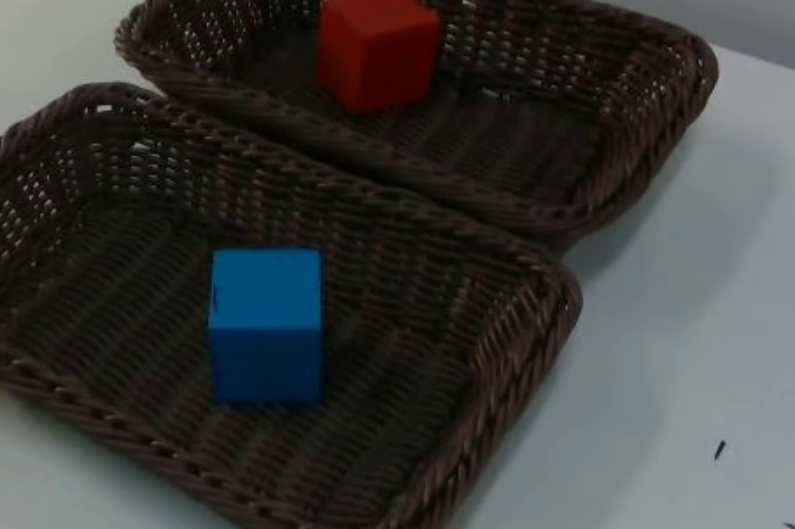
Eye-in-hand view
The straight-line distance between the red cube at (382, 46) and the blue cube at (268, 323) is 21.9 centimetres.
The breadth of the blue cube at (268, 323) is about 4.9 centimetres.
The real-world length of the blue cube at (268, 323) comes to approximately 7.1 centimetres.
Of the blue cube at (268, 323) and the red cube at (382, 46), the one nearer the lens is the blue cube.
